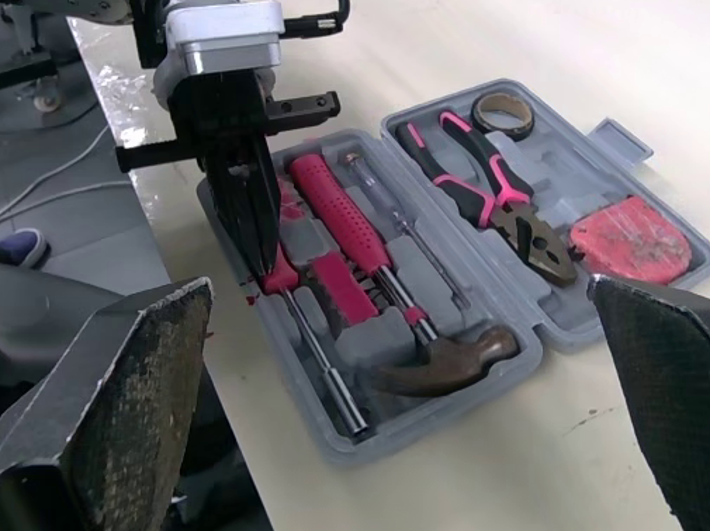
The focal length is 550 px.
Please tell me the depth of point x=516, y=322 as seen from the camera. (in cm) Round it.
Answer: Point x=516, y=322 sits about 28 cm away.
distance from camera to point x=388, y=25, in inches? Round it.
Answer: It's roughly 19 in from the lens.
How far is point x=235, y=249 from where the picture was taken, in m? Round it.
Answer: I'd say 0.30 m.
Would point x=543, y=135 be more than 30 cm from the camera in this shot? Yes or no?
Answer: yes
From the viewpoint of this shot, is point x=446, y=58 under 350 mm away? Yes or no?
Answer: no
